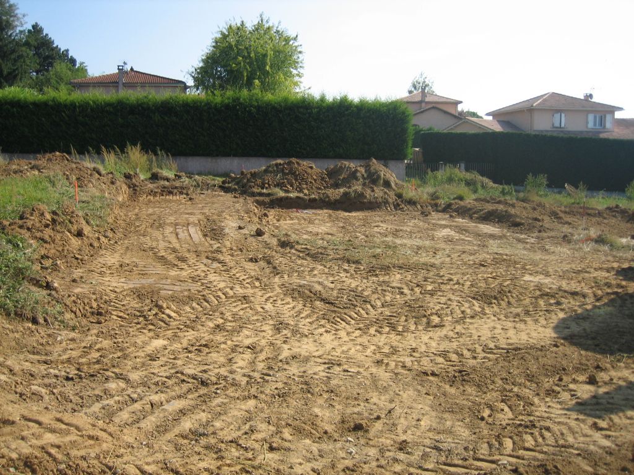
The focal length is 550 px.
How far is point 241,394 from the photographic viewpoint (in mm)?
4781

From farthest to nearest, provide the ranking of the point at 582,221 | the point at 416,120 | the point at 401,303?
the point at 416,120 → the point at 582,221 → the point at 401,303

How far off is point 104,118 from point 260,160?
694cm

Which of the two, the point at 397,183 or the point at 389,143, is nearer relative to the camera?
the point at 397,183

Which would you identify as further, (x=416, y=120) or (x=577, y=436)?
(x=416, y=120)

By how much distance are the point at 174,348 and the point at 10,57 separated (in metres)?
52.0

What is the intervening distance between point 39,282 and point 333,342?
145 inches

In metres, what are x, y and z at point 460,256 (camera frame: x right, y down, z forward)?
(2.83, 0.38, 10.81)

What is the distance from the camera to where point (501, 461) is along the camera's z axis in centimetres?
379

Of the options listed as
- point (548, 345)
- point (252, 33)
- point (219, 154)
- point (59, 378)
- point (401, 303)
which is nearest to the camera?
point (59, 378)

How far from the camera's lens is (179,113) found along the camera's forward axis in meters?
24.1

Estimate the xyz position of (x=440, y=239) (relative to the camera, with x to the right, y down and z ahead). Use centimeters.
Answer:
(286, 5, 1273)

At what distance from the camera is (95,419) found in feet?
13.6

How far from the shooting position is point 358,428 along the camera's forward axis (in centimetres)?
426

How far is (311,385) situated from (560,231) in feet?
36.3

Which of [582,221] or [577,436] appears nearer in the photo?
[577,436]

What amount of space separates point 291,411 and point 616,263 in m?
8.54

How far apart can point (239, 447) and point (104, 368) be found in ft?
6.38

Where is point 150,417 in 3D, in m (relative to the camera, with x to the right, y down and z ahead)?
(-1.30, 1.41, 4.29)

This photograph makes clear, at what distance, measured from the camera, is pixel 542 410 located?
4.56 metres

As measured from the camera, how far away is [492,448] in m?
3.97

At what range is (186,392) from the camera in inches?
188

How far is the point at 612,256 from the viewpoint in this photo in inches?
442
